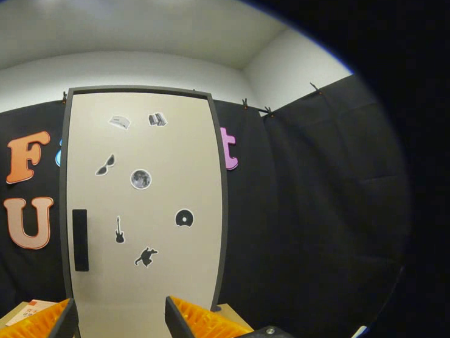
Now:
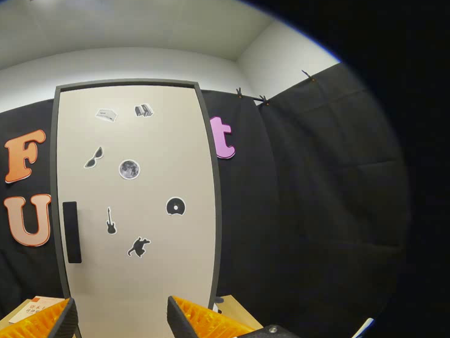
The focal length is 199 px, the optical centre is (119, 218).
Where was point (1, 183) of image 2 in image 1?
[2, 183]
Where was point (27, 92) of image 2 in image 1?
[28, 93]
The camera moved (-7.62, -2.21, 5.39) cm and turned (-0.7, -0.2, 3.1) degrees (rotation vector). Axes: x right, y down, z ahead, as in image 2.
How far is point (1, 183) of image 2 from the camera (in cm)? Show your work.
In image 1: (2, 183)
Lens distortion: too large to triangulate
Estimated depth ≈ 107.6 cm
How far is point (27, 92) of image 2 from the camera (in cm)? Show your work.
In image 1: (28, 93)
Lens distortion: too large to triangulate
Estimated depth ≈ 105.1 cm
